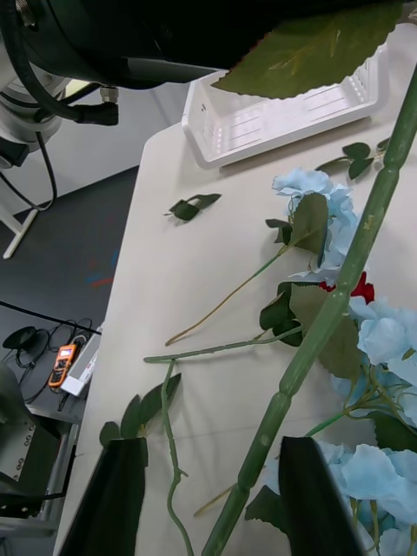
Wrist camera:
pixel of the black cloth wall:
No black cloth wall visible.
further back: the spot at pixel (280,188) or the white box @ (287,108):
white box @ (287,108)
